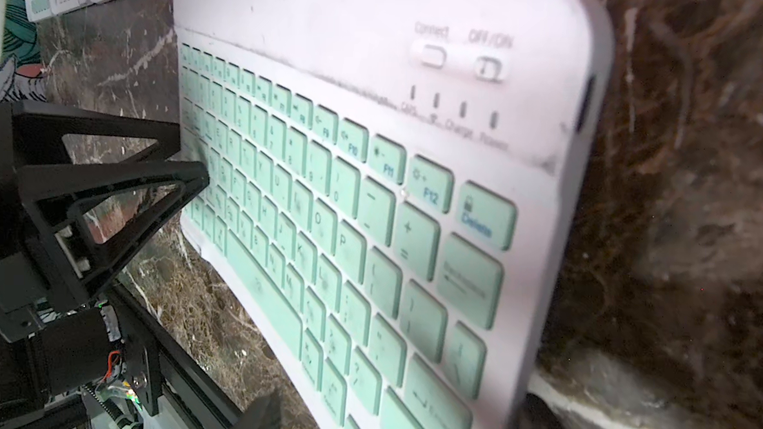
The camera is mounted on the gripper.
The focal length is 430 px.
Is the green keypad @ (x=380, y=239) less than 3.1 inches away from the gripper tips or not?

Yep

